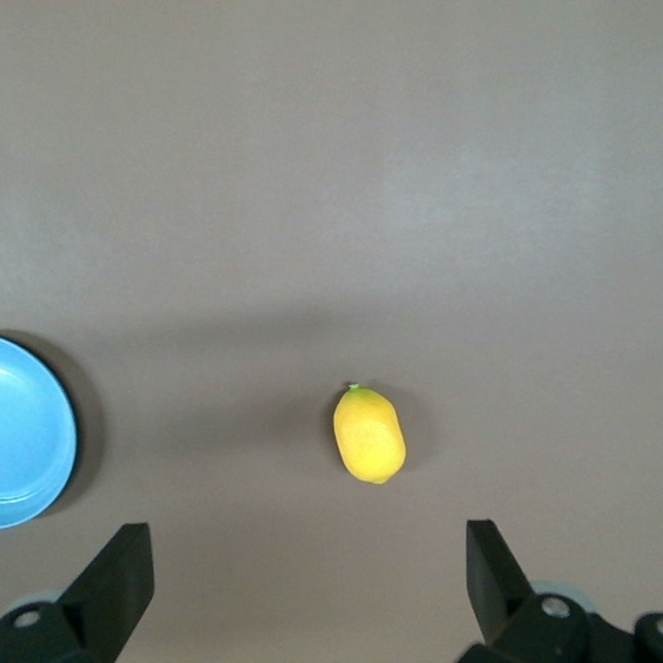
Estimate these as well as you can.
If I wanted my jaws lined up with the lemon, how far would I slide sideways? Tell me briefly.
Close to 1.2 in to the right.
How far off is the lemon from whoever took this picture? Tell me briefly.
About 18.0 in from the camera.
